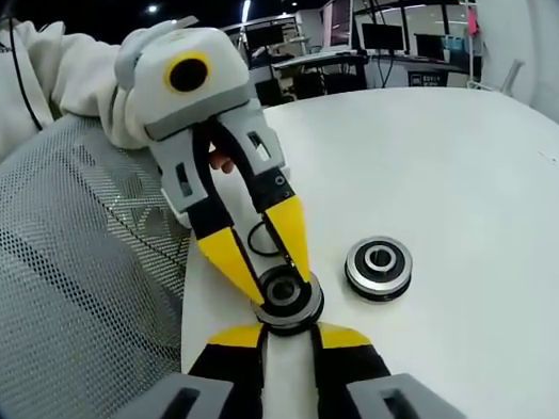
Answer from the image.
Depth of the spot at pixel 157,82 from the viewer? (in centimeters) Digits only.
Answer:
10.0
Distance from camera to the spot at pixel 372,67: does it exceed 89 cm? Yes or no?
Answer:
Yes
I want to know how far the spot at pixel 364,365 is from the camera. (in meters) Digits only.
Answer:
0.060
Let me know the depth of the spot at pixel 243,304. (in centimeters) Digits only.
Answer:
14.0
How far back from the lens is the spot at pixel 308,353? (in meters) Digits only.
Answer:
0.106
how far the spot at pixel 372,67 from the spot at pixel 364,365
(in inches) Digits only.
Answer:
92.1
